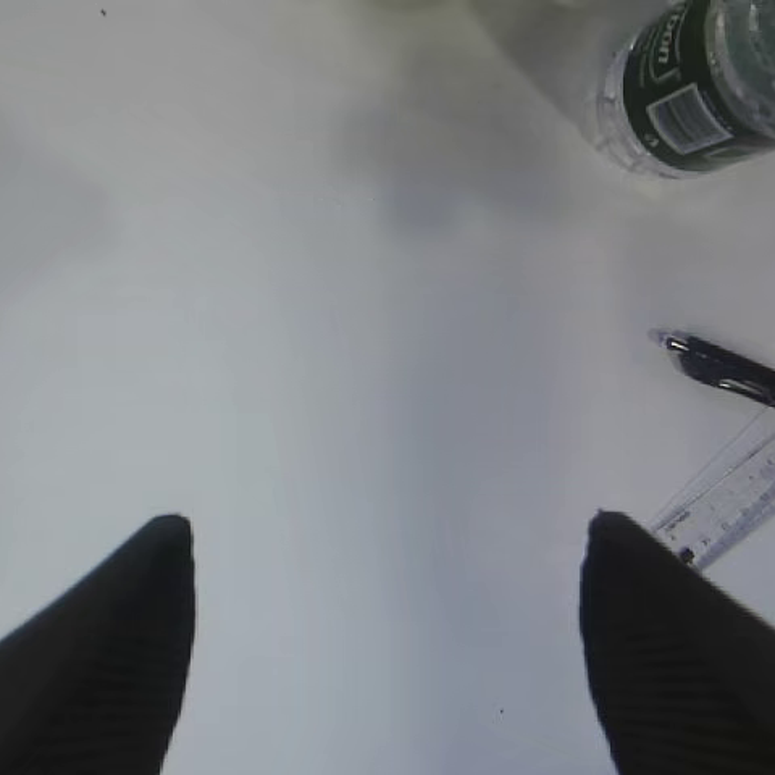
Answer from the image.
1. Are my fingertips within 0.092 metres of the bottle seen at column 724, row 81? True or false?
False.
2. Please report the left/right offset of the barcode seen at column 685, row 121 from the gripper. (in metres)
Around 0.099 metres to the right.
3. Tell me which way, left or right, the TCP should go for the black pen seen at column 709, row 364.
Right, as far as I can tell.
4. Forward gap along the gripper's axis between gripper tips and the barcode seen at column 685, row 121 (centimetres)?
Approx. 17.3 centimetres.
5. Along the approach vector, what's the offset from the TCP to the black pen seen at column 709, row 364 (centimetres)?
Roughly 20.3 centimetres ahead of the tips.
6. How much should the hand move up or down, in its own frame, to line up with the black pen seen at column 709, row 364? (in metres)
Move 0.045 metres down.
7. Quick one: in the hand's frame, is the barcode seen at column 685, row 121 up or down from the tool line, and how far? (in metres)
The gripper should go 0.052 metres up.
